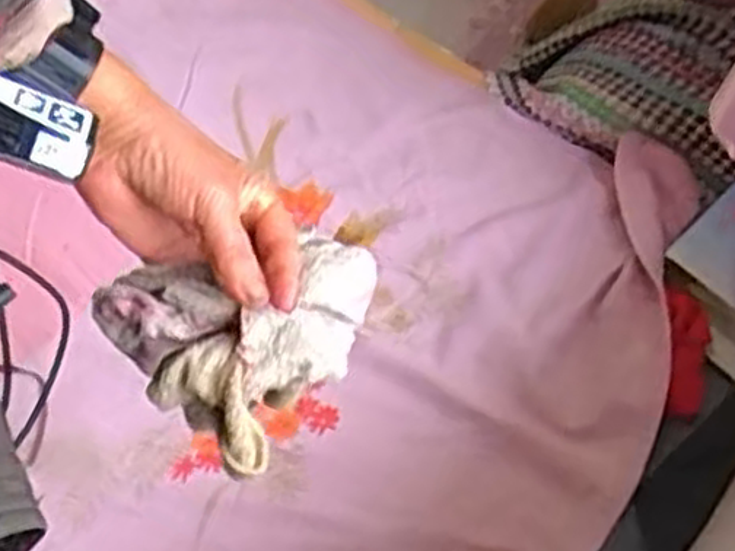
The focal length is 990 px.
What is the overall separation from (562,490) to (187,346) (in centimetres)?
40.4

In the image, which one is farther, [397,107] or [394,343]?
[397,107]

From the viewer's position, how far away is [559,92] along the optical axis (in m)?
0.935

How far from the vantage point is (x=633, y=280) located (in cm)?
84.7

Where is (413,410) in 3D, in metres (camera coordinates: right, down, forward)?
(0.037, 0.110, 0.815)

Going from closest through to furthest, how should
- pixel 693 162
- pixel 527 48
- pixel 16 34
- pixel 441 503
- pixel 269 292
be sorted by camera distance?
1. pixel 16 34
2. pixel 269 292
3. pixel 441 503
4. pixel 693 162
5. pixel 527 48

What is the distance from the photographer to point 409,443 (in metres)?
0.802

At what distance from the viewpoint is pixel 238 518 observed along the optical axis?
775mm

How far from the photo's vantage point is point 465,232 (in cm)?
87.4

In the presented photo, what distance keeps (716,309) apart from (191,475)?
0.450 m

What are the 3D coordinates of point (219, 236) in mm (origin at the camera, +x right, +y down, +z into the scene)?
(-69, -18, 459)

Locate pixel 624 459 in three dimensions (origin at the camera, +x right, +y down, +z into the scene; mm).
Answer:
(198, 142, 779)

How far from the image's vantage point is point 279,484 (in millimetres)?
783

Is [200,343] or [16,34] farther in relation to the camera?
[200,343]

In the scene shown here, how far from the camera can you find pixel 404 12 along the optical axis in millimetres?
1289

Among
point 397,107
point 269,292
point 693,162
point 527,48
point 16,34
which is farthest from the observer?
point 527,48

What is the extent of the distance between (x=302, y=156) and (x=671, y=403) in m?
0.380

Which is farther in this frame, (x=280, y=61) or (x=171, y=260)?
(x=280, y=61)

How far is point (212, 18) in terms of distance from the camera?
1016mm

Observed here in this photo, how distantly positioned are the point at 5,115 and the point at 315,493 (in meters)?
0.460

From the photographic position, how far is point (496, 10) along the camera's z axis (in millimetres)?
1336

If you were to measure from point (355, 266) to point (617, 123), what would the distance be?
47.9 cm

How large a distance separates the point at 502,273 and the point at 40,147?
51.7 centimetres
